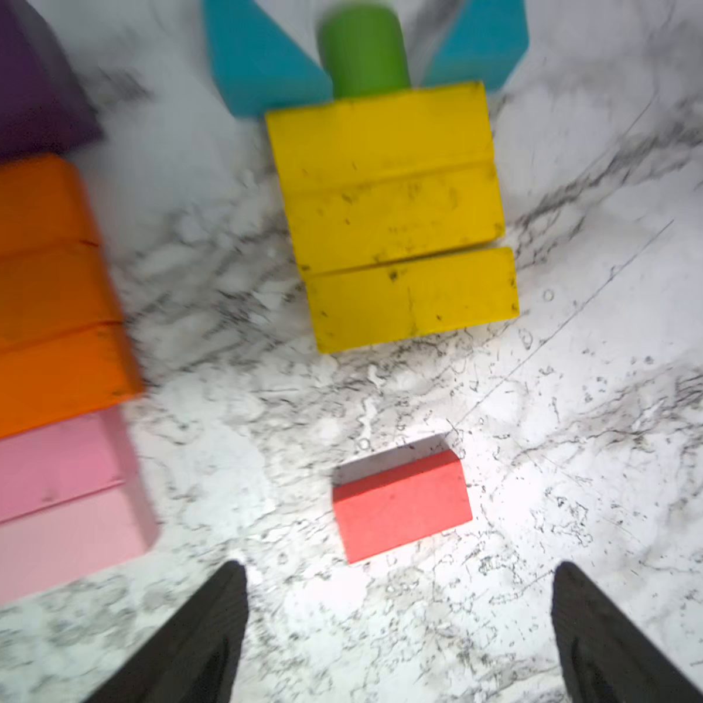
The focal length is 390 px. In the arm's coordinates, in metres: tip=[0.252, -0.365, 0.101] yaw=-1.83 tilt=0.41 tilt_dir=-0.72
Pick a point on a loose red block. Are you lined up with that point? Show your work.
Loose red block: at (401, 504)
Where the gripper would land: (354, 455)
Offset right in the image ~ 0.019 m
Offset up in the image ~ -0.019 m
Image right, in the arm's axes = (cos(yaw), sin(yaw)) = (cos(-1.83), sin(-1.83)) = (-0.256, -0.967)
Image up, in the arm's axes = (-sin(yaw), cos(yaw)) = (0.967, -0.256)
Move = offset right * image right + offset up * image up = 0.019 * (-0.256, -0.967) + (-0.019) * (0.967, -0.256) = (-0.023, -0.014) m
New position = tip + move = (0.252, -0.365) + (-0.023, -0.014) = (0.229, -0.379) m
Distance to move = sqrt((-0.023)**2 + (-0.014)**2) = 0.027 m
Lined up (within 0.02 m)? 0.027 >= 0.02, so no
